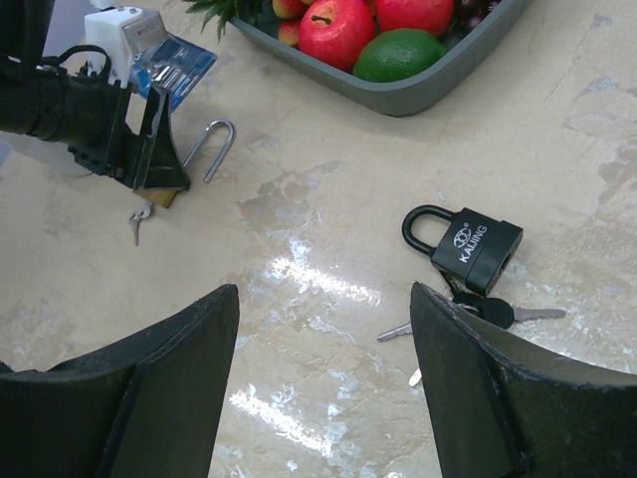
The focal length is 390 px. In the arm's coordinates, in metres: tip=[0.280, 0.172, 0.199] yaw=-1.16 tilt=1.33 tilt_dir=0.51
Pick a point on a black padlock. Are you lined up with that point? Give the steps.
Black padlock: at (476, 249)
Going straight down, the gripper lands at: (408, 360)
Gap right in the image ≈ 0.062 m
Gap up in the image ≈ 0.071 m
Image right, in the arm's axes = (cos(yaw), sin(yaw)) = (cos(-1.16), sin(-1.16)) = (0.399, -0.917)
Image up, in the arm's axes = (-sin(yaw), cos(yaw)) = (0.917, 0.399)
Move = gap right * image right + gap up * image up = 0.062 * (0.399, -0.917) + 0.071 * (0.917, 0.399) = (0.090, -0.029) m
Goal = tip + move = (0.280, 0.172) + (0.090, -0.029) = (0.370, 0.143) m
Distance to move = sqrt(0.090^2 + (-0.029)^2) = 0.095 m
Lined up (within 0.02 m)? 0.095 >= 0.02, so no
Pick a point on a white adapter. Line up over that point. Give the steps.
White adapter: at (119, 30)
Going straight down, the gripper lands at: (408, 360)
Gap right in the image ≈ -0.196 m
Gap up in the image ≈ 0.262 m
Image right, in the arm's axes = (cos(yaw), sin(yaw)) = (cos(-1.16), sin(-1.16)) = (0.399, -0.917)
Image up, in the arm's axes = (-sin(yaw), cos(yaw)) = (0.917, 0.399)
Move = gap right * image right + gap up * image up = -0.196 * (0.399, -0.917) + 0.262 * (0.917, 0.399) = (0.162, 0.284) m
Goal = tip + move = (0.280, 0.172) + (0.162, 0.284) = (0.442, 0.456) m
Distance to move = sqrt(0.162^2 + 0.284^2) = 0.327 m
Lined up before moving (within 0.02 m)? 0.327 >= 0.02, so no
